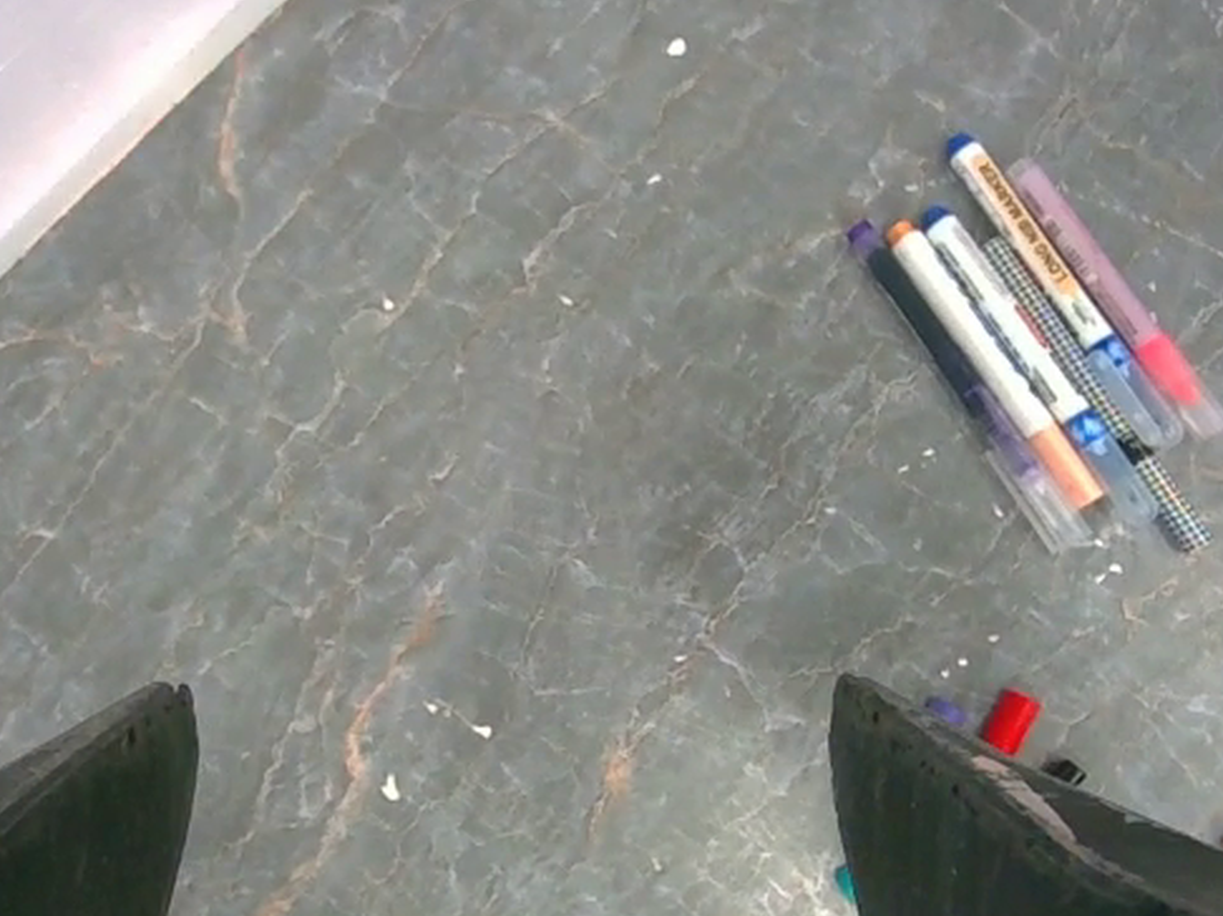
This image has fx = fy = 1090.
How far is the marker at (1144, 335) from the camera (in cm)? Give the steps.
Physical size ≈ 11.8 cm
Endpoints: (1020, 162), (1215, 434)
Size in pixels = √((1215 − 1020)² + (434 − 162)²) = 335 px
Distance = focal length × physical size / size in pixels = 1090 × 11.8 / 335 = 38.4 cm
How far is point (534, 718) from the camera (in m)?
0.437
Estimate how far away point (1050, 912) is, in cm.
8.6
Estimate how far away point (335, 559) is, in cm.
46.8
